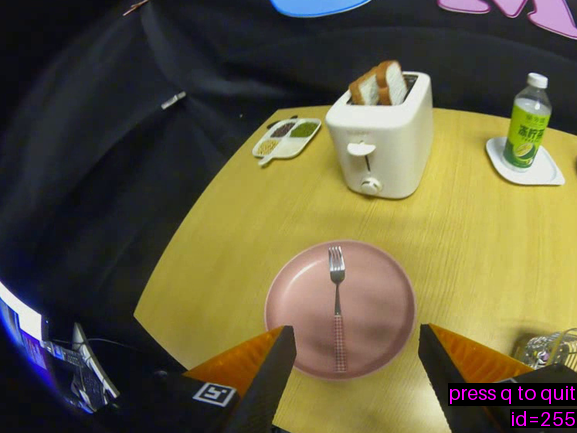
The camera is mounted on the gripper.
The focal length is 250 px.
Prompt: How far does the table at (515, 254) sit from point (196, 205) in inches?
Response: approximately 26.4 inches

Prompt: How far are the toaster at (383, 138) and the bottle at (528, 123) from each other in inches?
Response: approximately 9.4 inches

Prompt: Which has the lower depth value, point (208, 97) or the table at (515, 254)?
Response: the table at (515, 254)

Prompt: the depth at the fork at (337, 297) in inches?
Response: approximately 12.2 inches

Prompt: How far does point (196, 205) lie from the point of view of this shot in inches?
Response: approximately 24.5 inches

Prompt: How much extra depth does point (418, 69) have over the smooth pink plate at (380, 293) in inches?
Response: approximately 7.4 inches

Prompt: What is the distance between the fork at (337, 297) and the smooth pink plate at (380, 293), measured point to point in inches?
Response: approximately 2.2 inches

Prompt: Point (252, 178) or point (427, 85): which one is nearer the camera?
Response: point (427, 85)

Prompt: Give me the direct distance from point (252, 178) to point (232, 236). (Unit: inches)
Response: approximately 7.1 inches

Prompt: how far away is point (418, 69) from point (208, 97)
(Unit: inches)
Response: approximately 29.7 inches

